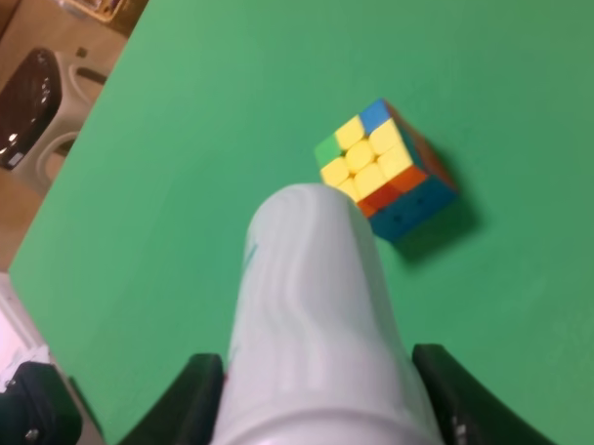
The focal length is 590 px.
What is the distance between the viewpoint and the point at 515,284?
12.91 inches

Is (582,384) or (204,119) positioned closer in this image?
(582,384)

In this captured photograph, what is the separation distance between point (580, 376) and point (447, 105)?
7.26 inches

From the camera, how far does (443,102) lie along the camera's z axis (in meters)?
0.39

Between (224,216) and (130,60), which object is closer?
(224,216)

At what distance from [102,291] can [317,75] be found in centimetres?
27.3

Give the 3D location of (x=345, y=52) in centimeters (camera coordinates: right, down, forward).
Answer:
(3.7, -13.1, 45.8)

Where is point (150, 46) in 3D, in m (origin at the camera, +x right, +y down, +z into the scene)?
(-0.154, -0.186, 0.633)

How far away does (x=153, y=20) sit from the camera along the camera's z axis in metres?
0.65

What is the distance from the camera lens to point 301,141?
1.478 ft

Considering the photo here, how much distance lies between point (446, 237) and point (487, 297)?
0.04 m

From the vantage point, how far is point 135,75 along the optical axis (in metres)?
0.63

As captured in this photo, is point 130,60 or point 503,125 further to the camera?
point 130,60

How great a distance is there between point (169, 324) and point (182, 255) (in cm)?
5.7

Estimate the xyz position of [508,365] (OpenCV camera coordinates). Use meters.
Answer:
(0.112, 0.076, 0.317)

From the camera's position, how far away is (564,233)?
0.32 metres

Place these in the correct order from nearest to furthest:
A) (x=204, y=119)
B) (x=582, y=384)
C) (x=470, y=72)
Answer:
(x=582, y=384), (x=470, y=72), (x=204, y=119)

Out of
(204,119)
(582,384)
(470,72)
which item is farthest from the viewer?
(204,119)

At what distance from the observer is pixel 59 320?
57.1cm

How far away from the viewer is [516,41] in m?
0.38

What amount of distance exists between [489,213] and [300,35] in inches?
9.25

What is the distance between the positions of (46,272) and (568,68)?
0.51m

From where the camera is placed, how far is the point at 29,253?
0.64 metres
